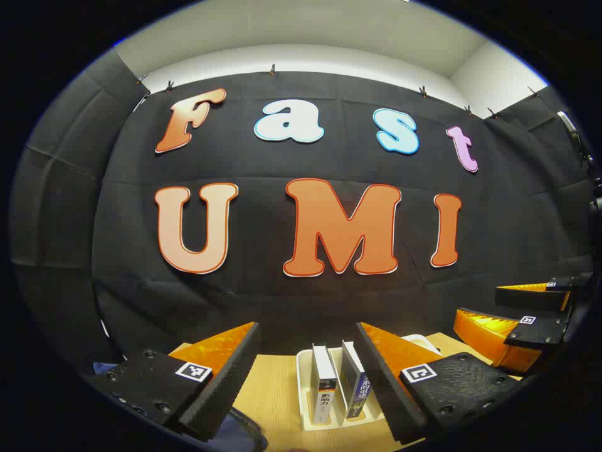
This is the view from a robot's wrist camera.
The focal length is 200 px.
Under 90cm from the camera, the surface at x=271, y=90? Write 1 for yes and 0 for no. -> 1
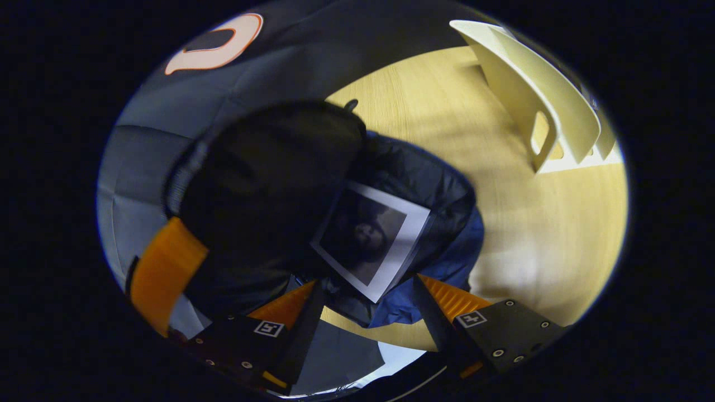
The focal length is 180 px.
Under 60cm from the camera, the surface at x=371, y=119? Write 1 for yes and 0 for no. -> 1
